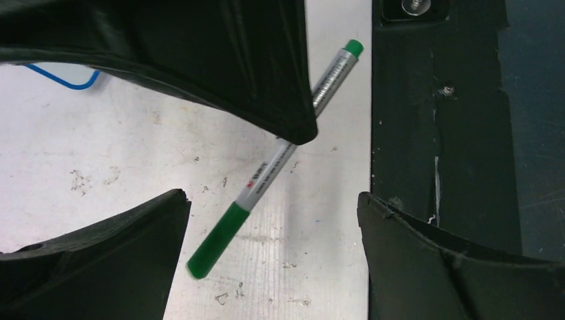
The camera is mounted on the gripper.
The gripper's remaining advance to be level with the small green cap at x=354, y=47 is 5 cm.
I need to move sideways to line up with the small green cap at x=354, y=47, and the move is 4 cm to the right.
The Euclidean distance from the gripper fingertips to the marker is 4 cm.
